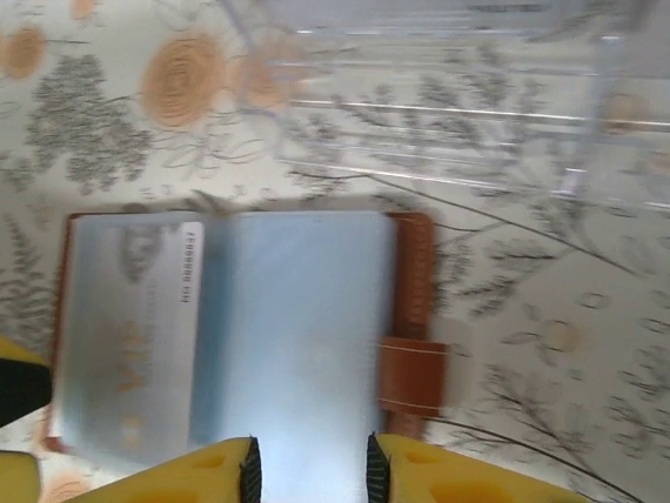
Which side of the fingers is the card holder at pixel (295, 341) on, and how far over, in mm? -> That's 5 mm to the left.
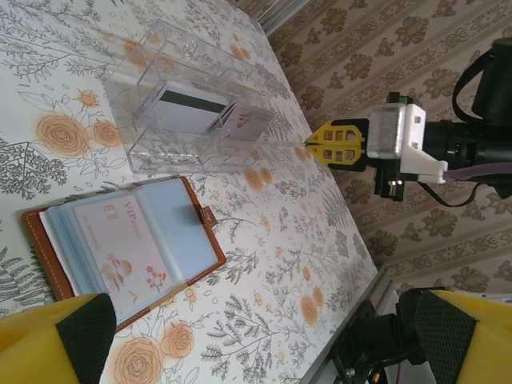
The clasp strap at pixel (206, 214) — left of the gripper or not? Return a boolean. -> True
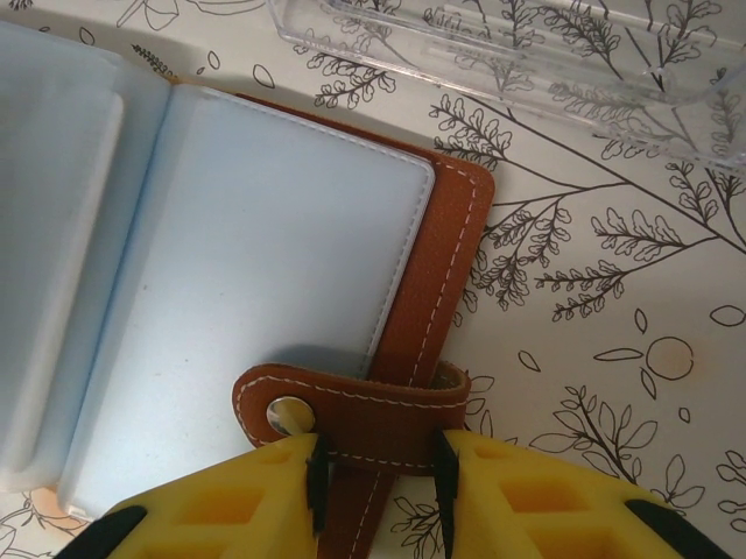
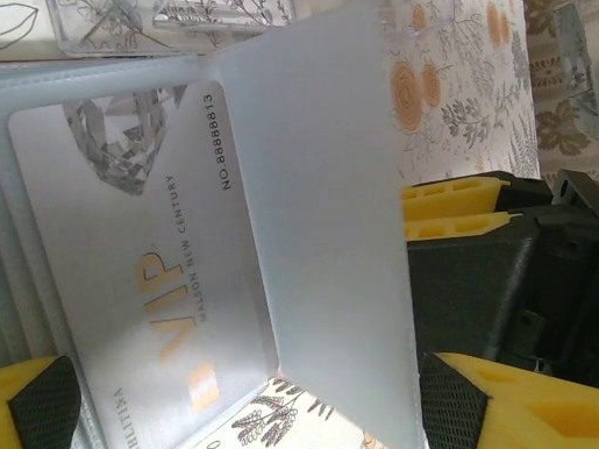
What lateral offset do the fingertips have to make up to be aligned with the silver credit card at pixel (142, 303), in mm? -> Just about 24 mm to the left.
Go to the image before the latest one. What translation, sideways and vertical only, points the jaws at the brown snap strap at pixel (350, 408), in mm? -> Correction is 6 mm to the left and 13 mm up.
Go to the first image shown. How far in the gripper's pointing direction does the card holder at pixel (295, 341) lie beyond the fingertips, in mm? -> Roughly 57 mm.
